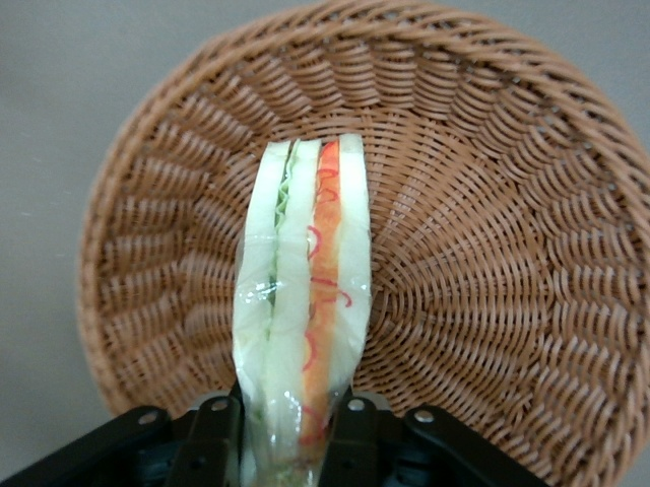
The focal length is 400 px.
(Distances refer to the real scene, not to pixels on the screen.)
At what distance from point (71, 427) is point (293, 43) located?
30.6cm

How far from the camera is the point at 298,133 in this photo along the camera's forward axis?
0.734 feet

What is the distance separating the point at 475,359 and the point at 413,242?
0.078 metres

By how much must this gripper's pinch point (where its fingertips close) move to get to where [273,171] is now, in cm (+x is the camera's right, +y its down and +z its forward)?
(-1.2, -8.6, 1.0)

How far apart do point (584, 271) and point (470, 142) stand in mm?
88

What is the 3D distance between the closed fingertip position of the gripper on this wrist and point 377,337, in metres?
0.084

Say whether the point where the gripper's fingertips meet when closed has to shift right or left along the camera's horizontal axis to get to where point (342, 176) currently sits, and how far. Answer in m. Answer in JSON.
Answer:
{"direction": "right", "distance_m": 0.019}

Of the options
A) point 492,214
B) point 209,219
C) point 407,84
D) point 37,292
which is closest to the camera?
point 407,84

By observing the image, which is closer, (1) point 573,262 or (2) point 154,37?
(1) point 573,262

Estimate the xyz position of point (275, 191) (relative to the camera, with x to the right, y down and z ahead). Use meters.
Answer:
(-0.022, -0.024, 0.167)

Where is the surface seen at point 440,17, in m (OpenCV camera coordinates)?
(0.047, -0.097, 0.164)

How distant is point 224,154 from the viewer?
22.9 centimetres

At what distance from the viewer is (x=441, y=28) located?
0.166 meters

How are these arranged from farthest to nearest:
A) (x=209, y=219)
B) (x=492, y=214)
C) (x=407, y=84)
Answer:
(x=209, y=219) → (x=492, y=214) → (x=407, y=84)

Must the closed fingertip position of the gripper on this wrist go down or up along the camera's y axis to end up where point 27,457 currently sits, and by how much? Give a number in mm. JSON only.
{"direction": "down", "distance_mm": 105}

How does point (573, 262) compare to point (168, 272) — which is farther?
point (168, 272)

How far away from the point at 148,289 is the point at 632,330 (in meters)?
0.251

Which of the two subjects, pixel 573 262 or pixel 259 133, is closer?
pixel 573 262

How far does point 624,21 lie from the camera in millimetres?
206

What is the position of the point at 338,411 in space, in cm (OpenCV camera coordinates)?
(0.3, 4.8, 11.5)

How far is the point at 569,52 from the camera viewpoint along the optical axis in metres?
0.211

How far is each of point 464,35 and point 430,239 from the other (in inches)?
4.04

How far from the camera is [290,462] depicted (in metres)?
0.123

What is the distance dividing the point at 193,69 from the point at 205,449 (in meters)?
0.164

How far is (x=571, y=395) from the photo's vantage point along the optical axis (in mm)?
202

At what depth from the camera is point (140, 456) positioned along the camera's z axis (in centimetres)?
10.2

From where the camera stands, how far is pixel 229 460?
0.301 ft
